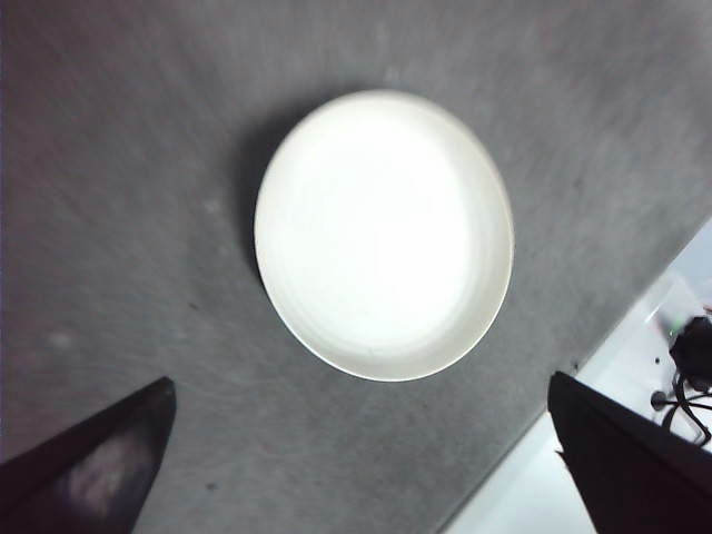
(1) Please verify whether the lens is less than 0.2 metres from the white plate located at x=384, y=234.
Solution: nope
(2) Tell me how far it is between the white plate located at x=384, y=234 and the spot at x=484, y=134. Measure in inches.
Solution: 5.2 inches
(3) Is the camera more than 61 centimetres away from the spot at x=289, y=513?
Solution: nope
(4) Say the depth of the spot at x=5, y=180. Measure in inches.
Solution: 12.2 inches
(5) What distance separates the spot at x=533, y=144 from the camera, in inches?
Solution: 17.8 inches
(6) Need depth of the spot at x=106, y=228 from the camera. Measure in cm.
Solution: 32.9 centimetres
